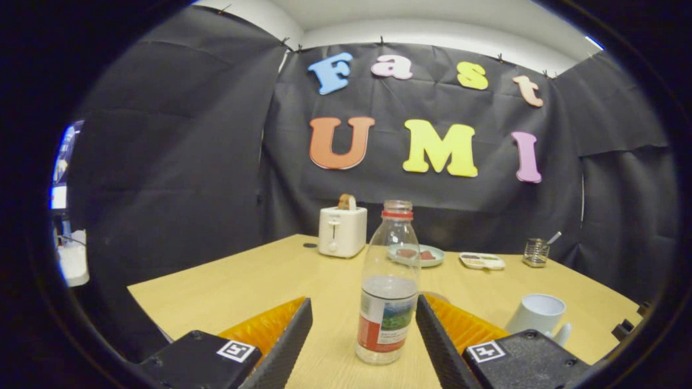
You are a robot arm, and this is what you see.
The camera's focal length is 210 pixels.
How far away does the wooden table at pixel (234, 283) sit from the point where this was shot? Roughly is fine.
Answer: Estimated at 0.38 meters.
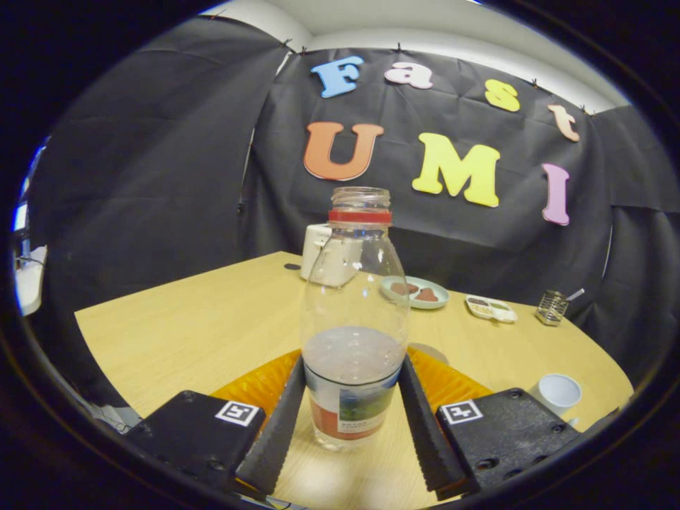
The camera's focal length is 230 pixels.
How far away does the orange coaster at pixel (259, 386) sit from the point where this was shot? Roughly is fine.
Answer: Estimated at 0.10 meters.
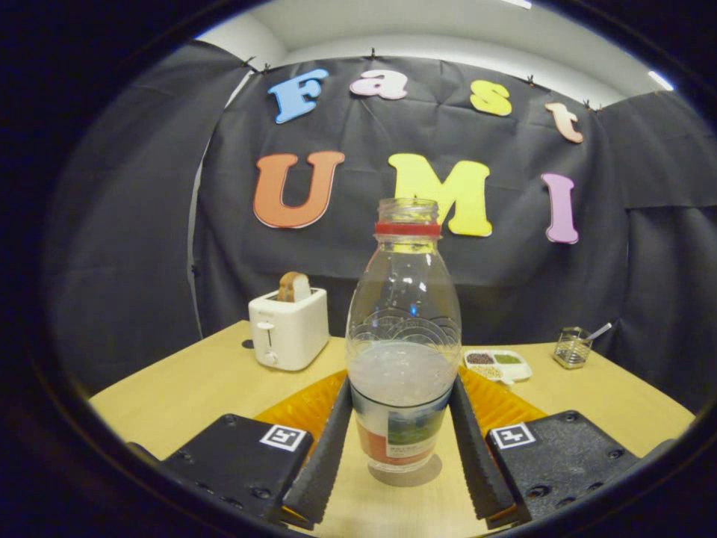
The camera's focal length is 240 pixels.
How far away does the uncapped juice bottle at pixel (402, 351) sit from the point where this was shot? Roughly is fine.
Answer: Estimated at 0.09 meters.
